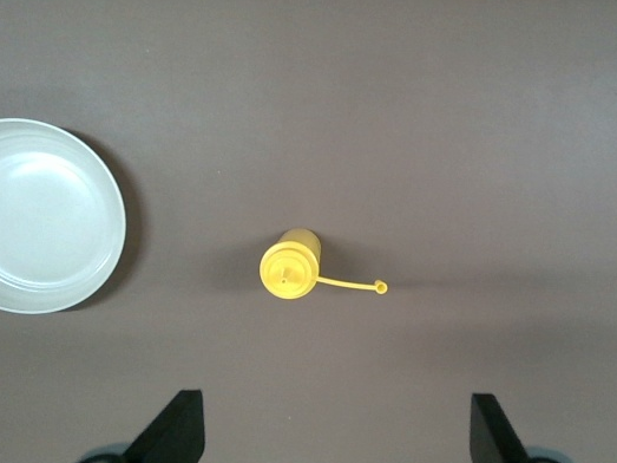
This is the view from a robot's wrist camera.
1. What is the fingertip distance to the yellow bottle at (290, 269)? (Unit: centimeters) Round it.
20
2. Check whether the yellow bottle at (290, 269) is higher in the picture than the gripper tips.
yes
